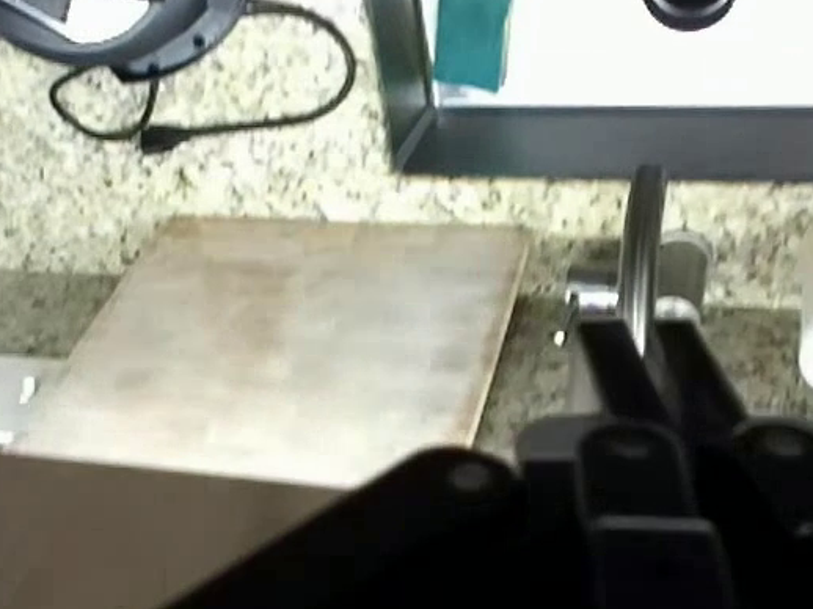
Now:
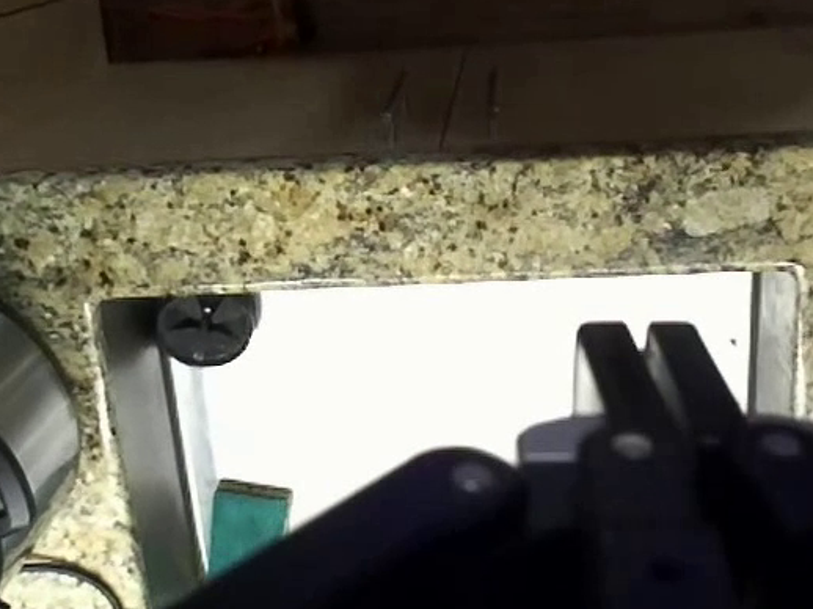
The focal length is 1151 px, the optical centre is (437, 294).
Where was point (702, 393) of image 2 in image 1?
on the gripper
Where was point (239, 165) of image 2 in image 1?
out of view
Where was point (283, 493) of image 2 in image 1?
out of view
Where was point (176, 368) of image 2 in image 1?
out of view
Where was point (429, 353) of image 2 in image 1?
out of view
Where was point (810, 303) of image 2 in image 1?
out of view
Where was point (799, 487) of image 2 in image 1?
on the gripper
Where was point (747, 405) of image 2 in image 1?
out of view
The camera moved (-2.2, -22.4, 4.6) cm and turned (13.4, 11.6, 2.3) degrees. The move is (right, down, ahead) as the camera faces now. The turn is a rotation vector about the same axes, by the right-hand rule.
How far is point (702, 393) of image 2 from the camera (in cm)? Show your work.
Same point in image 1: it moves with the camera, so can't triangulate
Depth by eye ≈ 15.0 cm
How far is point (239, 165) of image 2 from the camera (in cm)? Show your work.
Same point in image 1: out of view, so can't triangulate
Depth by eye ≈ 81.9 cm
